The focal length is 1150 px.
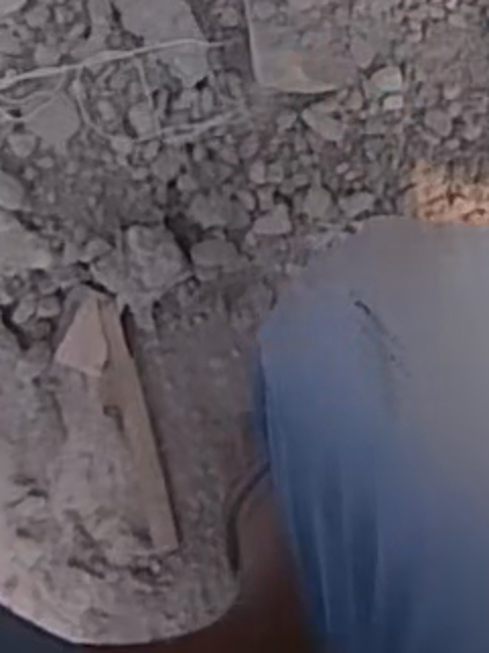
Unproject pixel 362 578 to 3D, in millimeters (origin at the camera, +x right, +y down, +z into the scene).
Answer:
(50, 105, 499)

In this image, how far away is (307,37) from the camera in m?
0.70

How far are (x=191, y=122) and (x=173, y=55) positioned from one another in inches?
1.84

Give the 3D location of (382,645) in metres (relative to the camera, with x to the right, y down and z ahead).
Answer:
(0.058, 0.133, 0.499)

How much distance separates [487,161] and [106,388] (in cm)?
31.0

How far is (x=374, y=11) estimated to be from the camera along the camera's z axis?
0.69 metres

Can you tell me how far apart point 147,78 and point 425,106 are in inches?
7.14

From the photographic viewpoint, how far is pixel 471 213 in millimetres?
747

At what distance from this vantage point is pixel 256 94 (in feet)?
2.43

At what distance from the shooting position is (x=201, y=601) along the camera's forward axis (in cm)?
84.1

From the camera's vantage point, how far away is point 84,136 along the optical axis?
74.5 centimetres

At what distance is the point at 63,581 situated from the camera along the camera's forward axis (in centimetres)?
86.9

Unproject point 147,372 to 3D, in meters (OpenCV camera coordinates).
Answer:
(-0.068, 0.031, 0.816)

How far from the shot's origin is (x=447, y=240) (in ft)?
1.63

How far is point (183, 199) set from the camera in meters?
0.77
